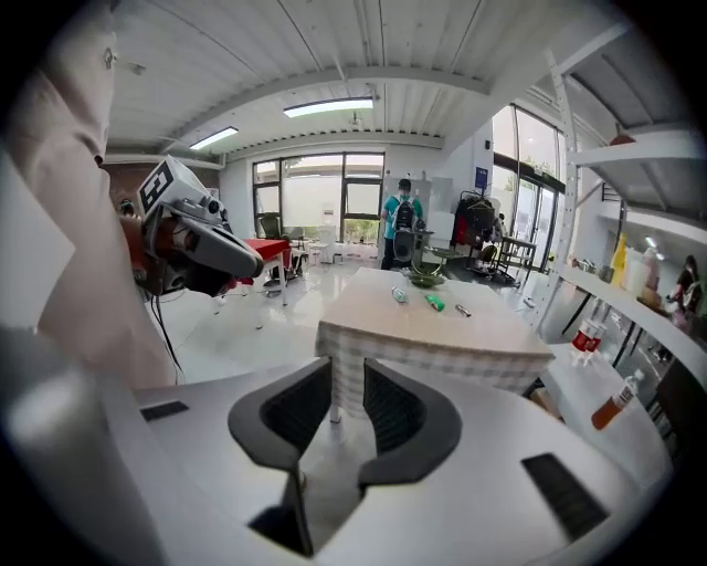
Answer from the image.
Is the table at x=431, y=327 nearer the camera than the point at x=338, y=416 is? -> Yes
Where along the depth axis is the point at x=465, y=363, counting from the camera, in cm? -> 40.2 centimeters
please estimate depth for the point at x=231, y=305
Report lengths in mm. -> 1874 millimeters
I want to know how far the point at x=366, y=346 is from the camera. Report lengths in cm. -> 47.9 centimeters
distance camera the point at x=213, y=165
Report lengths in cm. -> 320.8 centimeters
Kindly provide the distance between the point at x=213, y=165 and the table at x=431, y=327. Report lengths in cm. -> 572.6 centimeters
